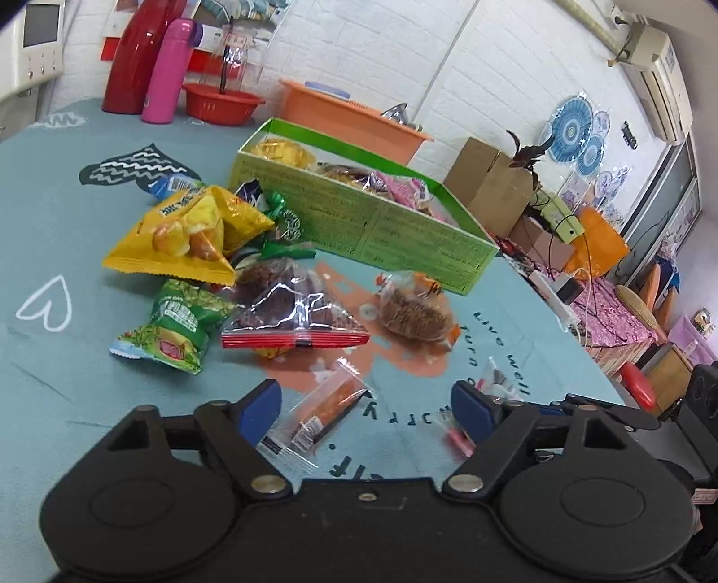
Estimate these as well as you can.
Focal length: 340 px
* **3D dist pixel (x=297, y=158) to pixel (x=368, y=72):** 54 centimetres
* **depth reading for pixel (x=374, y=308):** 27 centimetres
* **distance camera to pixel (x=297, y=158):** 33 centimetres
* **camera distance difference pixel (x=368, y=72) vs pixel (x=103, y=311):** 52 centimetres
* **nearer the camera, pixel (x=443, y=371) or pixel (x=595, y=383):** Pixel (x=443, y=371)
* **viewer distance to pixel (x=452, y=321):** 24 centimetres
